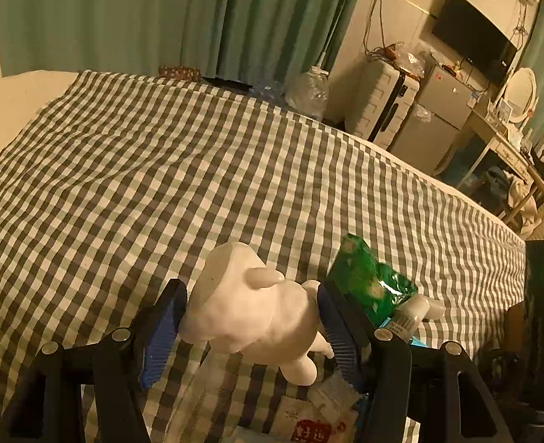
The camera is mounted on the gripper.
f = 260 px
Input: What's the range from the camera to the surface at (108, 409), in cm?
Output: 4 cm
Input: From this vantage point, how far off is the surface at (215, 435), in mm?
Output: 125 mm
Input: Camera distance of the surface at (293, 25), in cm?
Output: 140 cm
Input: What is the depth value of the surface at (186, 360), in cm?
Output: 15 cm
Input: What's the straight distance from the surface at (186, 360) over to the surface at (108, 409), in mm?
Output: 125 mm
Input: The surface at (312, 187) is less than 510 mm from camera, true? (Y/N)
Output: Y
